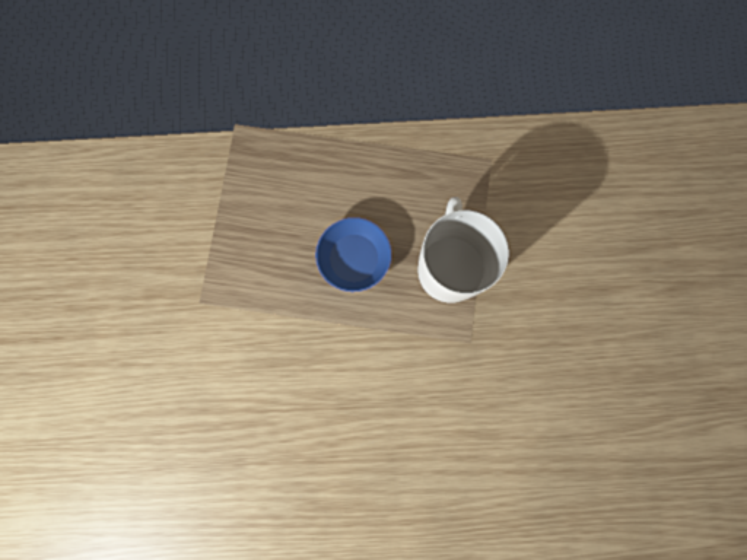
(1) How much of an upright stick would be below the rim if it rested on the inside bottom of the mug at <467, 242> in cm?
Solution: 10.0
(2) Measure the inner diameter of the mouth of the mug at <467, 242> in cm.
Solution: 8.5
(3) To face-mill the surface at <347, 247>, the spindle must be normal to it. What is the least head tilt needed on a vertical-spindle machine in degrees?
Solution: 0
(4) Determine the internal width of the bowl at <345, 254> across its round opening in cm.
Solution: 8.5
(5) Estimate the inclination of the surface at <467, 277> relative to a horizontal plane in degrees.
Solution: 0
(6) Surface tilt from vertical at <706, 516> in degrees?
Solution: 90
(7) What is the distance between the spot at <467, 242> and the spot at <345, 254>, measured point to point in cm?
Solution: 14.9
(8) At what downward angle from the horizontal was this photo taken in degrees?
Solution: 81
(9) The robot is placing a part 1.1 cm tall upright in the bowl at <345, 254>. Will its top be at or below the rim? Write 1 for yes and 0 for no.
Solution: 1
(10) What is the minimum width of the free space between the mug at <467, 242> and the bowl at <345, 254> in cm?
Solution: 3.3
